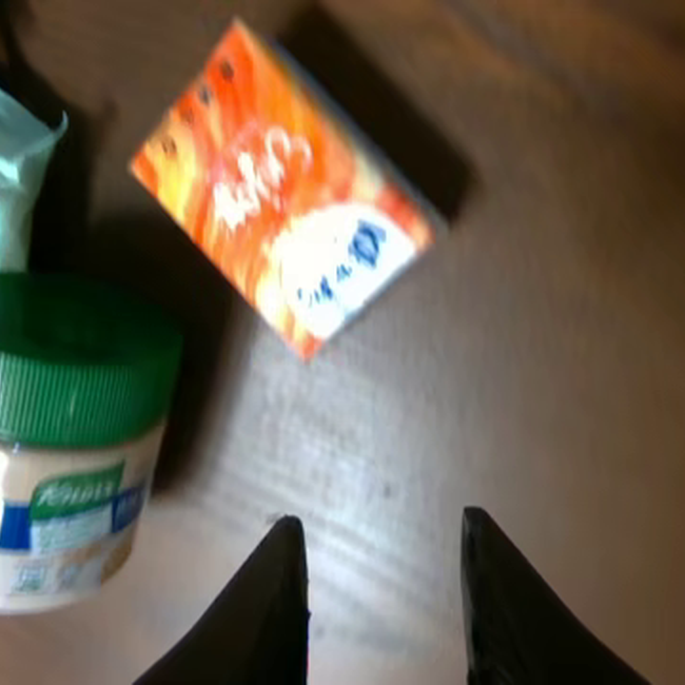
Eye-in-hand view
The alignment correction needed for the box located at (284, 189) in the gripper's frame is 2.2cm left and 4.1cm up.
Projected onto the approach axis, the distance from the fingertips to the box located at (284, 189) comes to 8.5cm.
